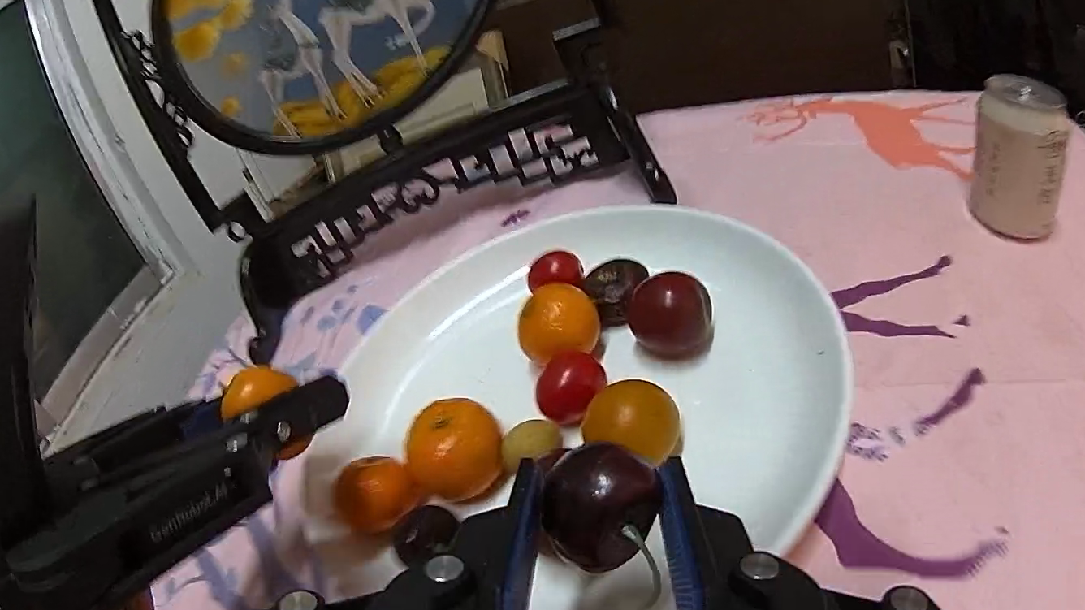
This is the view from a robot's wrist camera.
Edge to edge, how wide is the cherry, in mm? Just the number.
28
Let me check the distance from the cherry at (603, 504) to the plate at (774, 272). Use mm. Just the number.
158
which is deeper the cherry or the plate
plate
